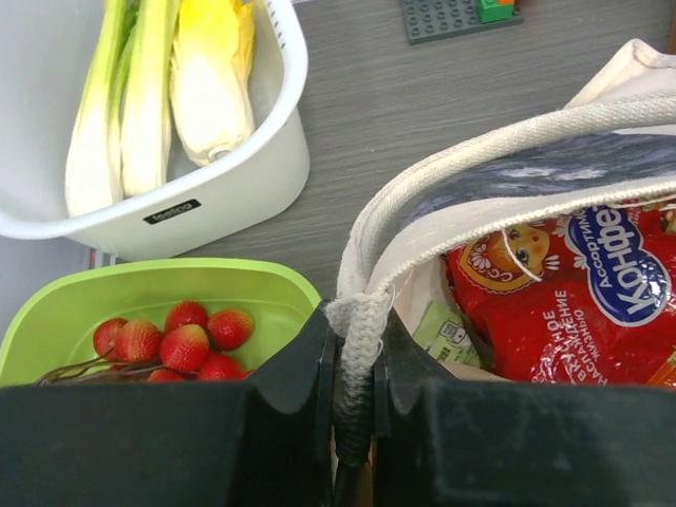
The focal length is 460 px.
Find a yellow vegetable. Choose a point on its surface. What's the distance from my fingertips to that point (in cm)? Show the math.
Where the fingertips would meet: at (351, 310), depth ≈ 14.9 cm
Yellow vegetable: at (209, 85), depth ≈ 44.3 cm
Ahead = object depth − fingertip depth = 44.3 − 14.9 = 29.4 cm
Right of the fingertips ≈ -14.5 cm
Down from the fingertips ≈ -18.3 cm
Straight-line distance = √(ahead² + right² + down²) = √(29.4² + (-14.5)² + (-18.3)²) = 37.5 cm
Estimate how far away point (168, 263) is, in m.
0.37
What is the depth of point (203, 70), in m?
0.44
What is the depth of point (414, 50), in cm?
51.0
